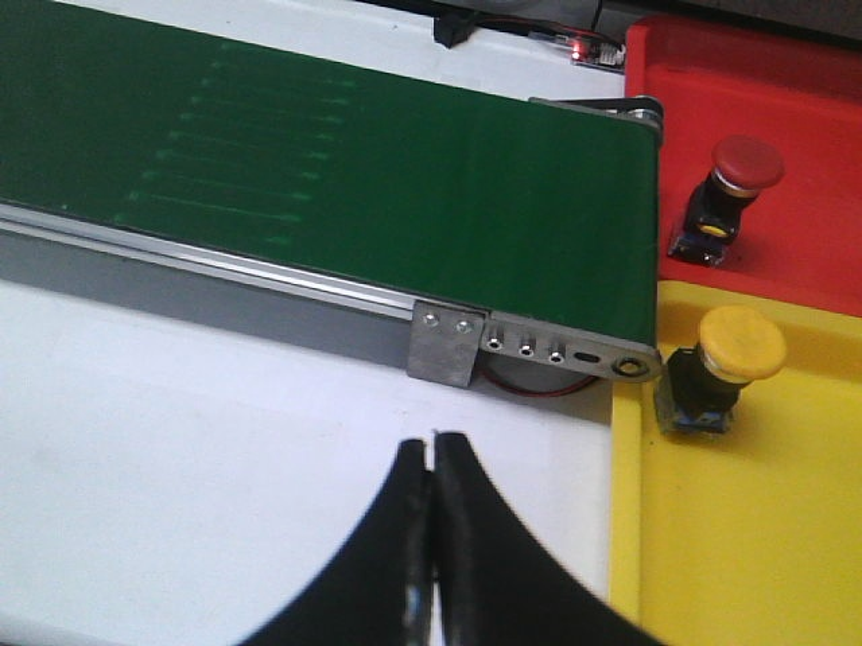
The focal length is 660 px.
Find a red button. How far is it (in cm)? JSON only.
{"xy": [746, 162], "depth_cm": 36.1}
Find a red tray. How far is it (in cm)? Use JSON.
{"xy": [725, 81], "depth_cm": 51.9}
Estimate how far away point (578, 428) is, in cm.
34.9
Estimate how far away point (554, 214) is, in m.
0.336
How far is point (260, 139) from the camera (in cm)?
35.0
